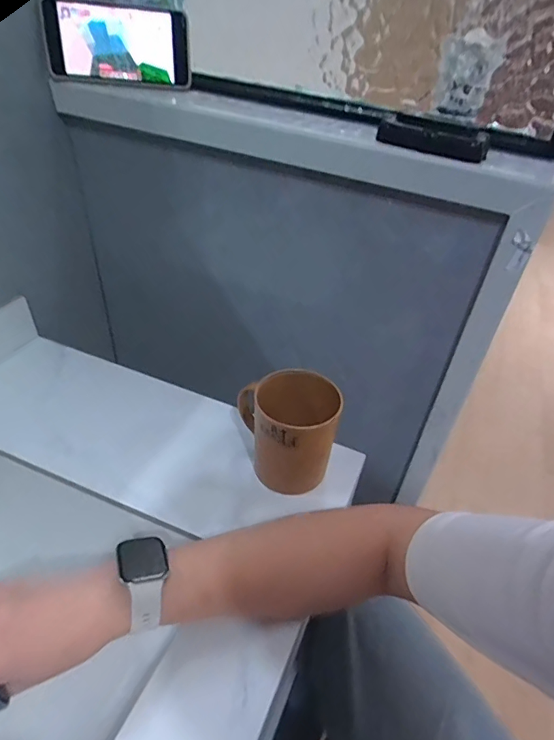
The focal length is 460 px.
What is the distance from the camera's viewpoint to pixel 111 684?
1.403 feet

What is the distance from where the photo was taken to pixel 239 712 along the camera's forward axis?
328 millimetres

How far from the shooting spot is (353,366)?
2.118ft

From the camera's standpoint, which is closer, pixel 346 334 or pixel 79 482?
pixel 79 482

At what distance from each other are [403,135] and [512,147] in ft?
0.42

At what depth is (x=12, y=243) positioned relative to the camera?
2.029 ft

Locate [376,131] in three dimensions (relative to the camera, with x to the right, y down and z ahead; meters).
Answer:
(0.107, -0.252, 0.500)

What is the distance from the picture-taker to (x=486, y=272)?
0.48 m

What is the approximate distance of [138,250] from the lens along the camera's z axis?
722 mm

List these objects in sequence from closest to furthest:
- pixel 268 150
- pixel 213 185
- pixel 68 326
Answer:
pixel 268 150, pixel 213 185, pixel 68 326

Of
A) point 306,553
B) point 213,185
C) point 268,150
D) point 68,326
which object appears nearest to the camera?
point 306,553

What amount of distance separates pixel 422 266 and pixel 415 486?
0.34 meters

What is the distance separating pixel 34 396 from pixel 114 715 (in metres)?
0.35

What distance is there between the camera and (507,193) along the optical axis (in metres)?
0.42

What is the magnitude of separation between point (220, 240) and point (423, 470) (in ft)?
1.46

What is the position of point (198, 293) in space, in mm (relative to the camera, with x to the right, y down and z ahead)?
(-119, -115, 717)

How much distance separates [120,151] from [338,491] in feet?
1.74

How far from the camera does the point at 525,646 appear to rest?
0.27 m

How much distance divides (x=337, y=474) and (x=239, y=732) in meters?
0.26

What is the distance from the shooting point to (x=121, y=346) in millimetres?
804

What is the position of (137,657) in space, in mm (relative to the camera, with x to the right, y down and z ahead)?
(-136, 281, 434)

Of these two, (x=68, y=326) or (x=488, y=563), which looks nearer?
(x=488, y=563)

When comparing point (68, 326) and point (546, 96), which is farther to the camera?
point (68, 326)
